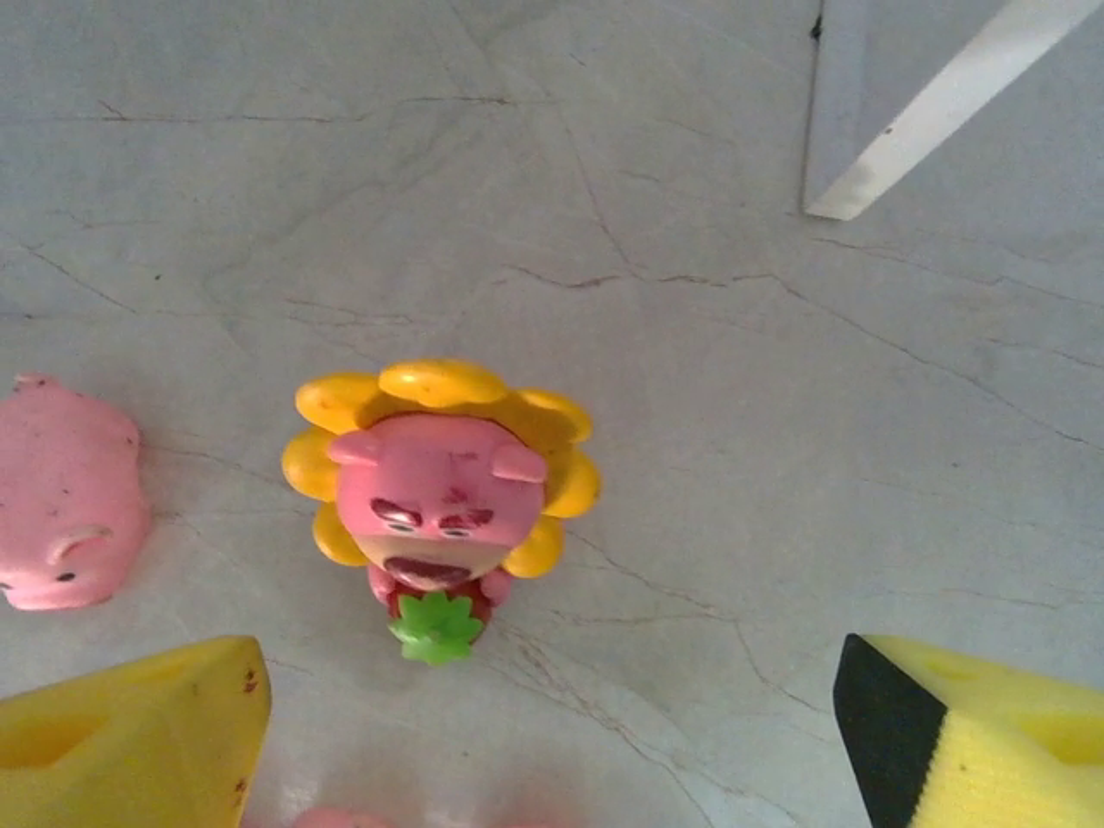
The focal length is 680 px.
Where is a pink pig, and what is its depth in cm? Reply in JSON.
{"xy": [75, 509], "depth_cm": 13.5}
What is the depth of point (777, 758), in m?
0.158
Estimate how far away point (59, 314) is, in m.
0.163
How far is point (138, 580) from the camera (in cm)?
15.6
